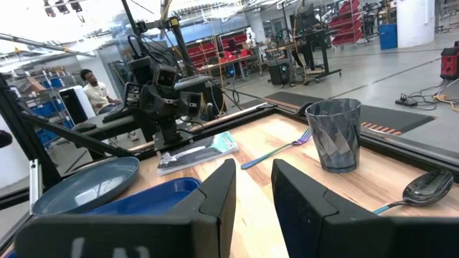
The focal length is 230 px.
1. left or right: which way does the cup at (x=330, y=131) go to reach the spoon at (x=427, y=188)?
right
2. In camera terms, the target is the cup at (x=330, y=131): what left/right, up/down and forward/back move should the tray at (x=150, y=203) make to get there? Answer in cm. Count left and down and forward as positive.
-32.8, -14.6, -9.4
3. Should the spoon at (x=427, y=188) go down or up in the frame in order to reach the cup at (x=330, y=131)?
up
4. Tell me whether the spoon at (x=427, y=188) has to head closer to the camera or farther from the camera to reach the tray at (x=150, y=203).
farther
